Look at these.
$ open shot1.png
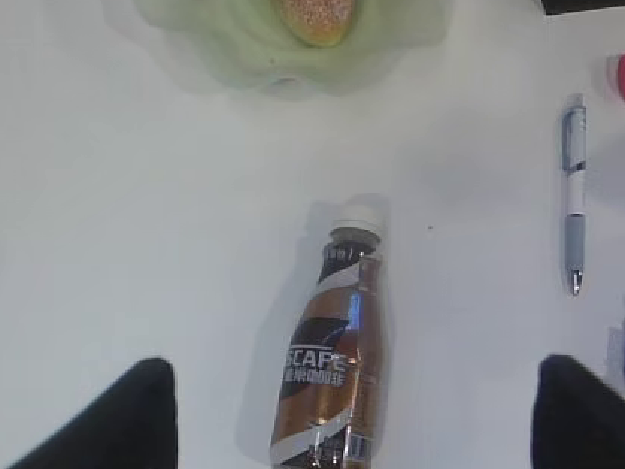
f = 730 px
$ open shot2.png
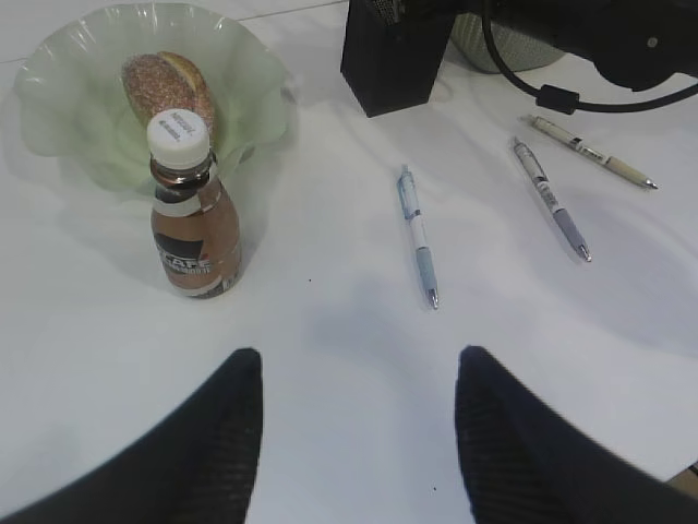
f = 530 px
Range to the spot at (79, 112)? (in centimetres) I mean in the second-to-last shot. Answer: 50.5
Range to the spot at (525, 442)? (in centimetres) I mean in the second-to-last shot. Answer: 46.3
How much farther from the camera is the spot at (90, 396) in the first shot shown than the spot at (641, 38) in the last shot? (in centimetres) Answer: 15.5
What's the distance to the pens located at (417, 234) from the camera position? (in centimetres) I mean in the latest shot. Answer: 46.6
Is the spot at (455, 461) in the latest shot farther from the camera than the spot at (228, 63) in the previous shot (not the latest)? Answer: No.
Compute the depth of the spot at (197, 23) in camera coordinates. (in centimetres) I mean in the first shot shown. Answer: 51.1
